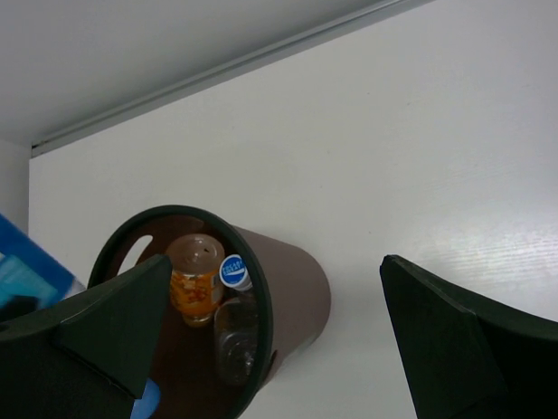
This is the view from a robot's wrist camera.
[request] From the camera's point of view, which is nearer: point (311, 379) or the blue-and-white cap?
[reply] blue-and-white cap
[request] For this image, determine the depth of point (426, 237). Report lengths in centimeters.
[reply] 45.3
[request] Distance of the orange bottle from camera < 20cm? (Y/N)
[reply] N
[request] Depth-wise, point (255, 374) or point (501, 6): which comes first?
[reply] point (255, 374)
